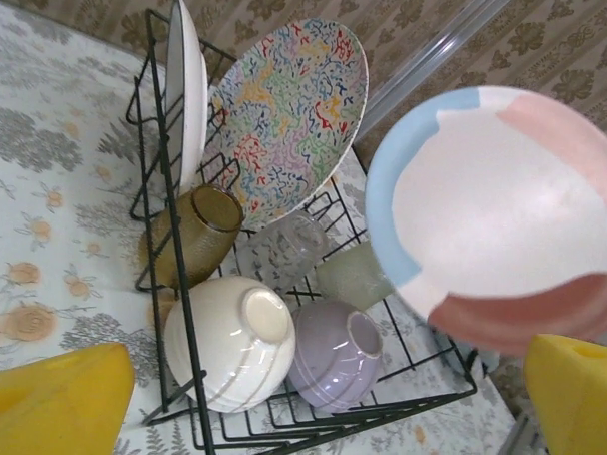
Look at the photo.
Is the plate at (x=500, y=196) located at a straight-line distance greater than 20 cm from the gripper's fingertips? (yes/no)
yes

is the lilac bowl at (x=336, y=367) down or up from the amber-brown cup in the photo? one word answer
down

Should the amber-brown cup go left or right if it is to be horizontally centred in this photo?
right

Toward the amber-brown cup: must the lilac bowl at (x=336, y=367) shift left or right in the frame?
left

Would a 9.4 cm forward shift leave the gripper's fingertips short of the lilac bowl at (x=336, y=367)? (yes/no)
yes

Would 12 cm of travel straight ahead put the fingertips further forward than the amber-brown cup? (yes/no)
no

